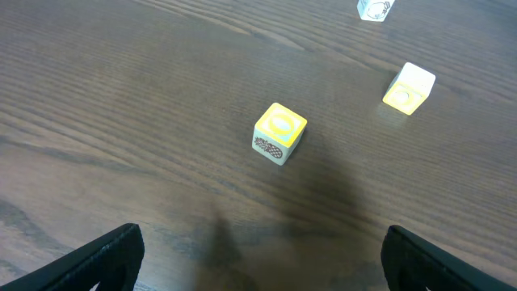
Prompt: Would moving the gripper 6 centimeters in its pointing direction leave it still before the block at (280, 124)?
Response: yes

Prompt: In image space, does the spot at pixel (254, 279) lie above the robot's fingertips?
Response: no

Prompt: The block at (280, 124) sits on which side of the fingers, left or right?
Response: right

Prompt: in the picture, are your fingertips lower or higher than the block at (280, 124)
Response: lower

